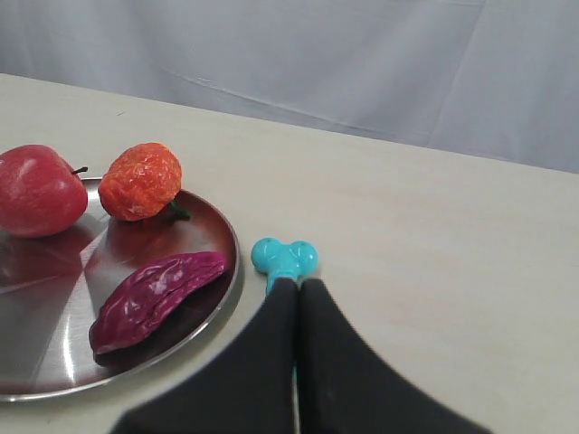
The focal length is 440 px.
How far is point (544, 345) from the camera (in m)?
0.36
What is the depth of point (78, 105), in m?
0.67
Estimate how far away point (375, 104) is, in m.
0.96
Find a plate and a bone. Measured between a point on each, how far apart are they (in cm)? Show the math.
Plate: at (45, 308), depth ≈ 33.9 cm
Bone: at (285, 258), depth ≈ 38.1 cm
Difference in the image plane ≈ 18.3 cm
Depth difference = 38.1 − 33.9 = 4.2 cm
Distance = √(difference in the image plane² + depth difference²) = √(18.3² + 4.2²) = 18.8 cm
